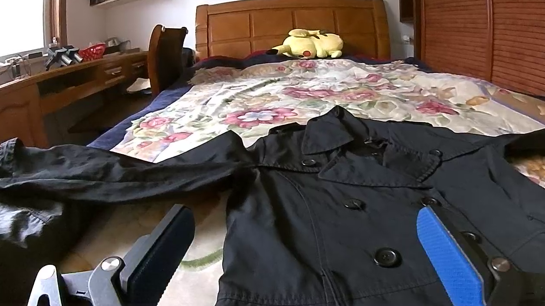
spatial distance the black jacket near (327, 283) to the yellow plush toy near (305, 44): 160.3 cm
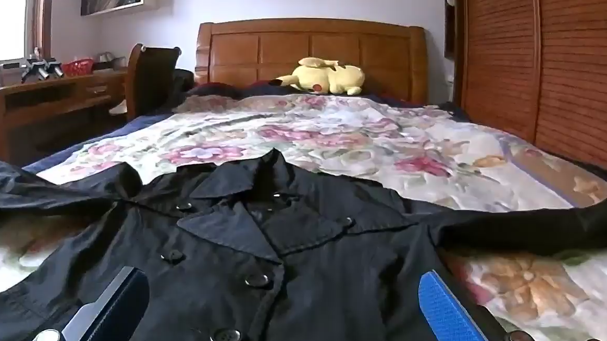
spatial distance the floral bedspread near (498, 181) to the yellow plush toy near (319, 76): 124.4 cm
